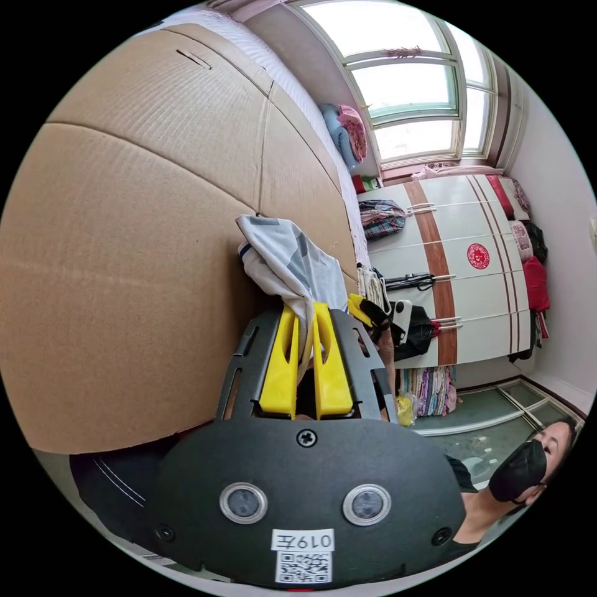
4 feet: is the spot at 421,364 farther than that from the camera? Yep
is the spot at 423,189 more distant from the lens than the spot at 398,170 Nope
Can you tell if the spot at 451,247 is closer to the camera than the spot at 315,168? Nope
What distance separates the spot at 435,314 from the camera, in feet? 6.6 feet, roughly.
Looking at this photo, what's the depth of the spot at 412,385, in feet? Looks like 6.9 feet.
